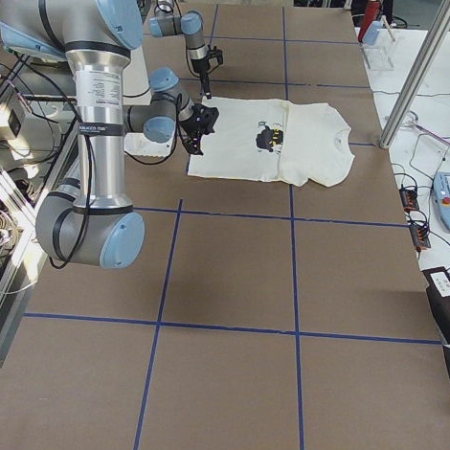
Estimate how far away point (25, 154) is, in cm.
244.7
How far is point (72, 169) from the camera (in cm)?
82.7
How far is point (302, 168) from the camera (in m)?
1.35
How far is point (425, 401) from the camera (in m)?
0.91
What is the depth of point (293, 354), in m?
0.97
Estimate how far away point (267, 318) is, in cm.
103.2
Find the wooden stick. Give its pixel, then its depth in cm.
(385, 19), 193.5 cm
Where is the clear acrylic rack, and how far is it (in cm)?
(379, 56), 201.1 cm
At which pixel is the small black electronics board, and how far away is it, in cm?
(409, 195), 137.7 cm
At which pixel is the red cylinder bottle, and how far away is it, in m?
(371, 15), 1.975 m
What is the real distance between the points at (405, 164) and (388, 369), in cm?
94.4
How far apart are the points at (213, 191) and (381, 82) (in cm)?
121.8
